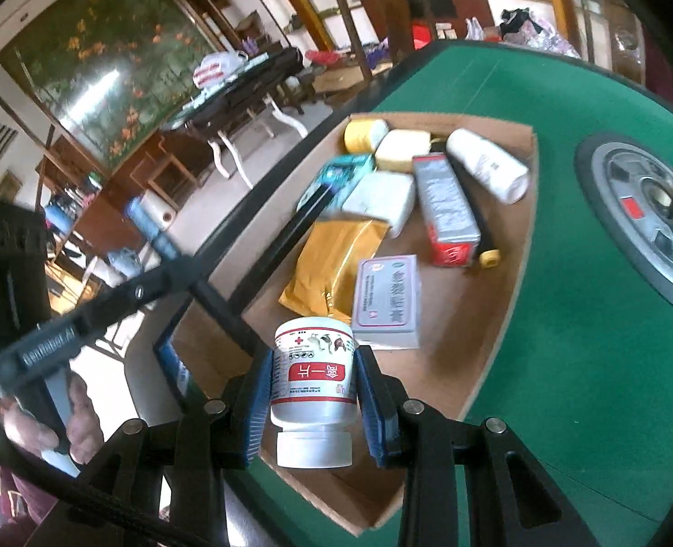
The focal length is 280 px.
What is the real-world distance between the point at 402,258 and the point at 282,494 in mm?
160

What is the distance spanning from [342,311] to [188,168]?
8.726ft

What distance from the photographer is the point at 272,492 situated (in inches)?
5.24

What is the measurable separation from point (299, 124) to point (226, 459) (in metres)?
2.056

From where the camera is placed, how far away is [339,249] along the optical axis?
0.177m

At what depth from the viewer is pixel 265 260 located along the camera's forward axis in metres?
0.226

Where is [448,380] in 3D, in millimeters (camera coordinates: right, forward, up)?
(63, 140, -58)

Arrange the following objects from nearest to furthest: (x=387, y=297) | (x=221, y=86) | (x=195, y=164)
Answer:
1. (x=387, y=297)
2. (x=221, y=86)
3. (x=195, y=164)

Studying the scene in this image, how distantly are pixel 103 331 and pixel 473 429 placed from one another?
13.3cm

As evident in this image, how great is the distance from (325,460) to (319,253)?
128mm

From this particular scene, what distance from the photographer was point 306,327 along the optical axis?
0.102 metres

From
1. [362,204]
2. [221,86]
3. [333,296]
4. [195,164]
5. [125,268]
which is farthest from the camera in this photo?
[195,164]

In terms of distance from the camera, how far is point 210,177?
226.8 centimetres

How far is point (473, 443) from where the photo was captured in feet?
0.202

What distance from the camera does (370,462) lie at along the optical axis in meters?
0.133

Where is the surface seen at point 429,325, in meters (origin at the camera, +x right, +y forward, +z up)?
(0.057, 0.162, -0.031)

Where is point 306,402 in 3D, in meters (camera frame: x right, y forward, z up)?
(-0.010, 0.087, -0.043)

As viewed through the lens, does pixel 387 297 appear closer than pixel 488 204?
Yes

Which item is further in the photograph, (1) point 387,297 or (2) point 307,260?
(2) point 307,260

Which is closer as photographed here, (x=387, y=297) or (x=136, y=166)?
(x=387, y=297)

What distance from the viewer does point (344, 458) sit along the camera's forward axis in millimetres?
83

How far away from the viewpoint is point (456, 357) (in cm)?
14.4

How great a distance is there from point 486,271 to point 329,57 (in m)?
2.566
